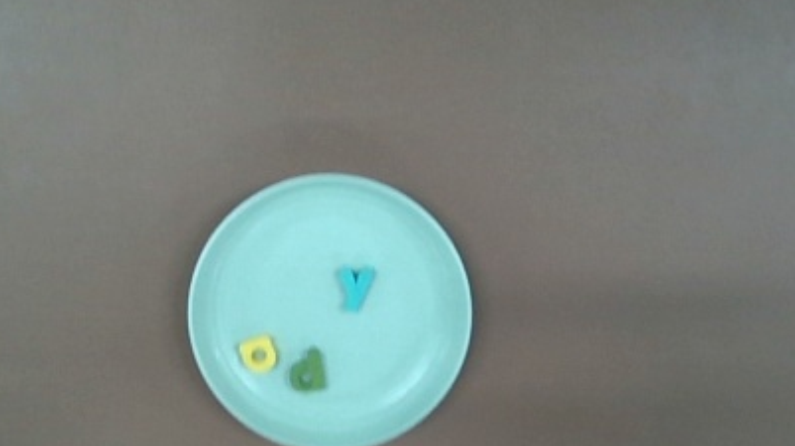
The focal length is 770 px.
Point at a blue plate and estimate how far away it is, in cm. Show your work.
Location: (330, 308)
Opposite edges: (189, 313), (470, 313)
Apparent size = 470 − 189 = 281 px
Physical size ≈ 19.8 cm
Depth = focal length × physical size / apparent size = 770 × 19.8 / 281 = 54.3 cm
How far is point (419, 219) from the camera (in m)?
0.532
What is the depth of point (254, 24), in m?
0.516
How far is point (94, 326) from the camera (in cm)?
56.2
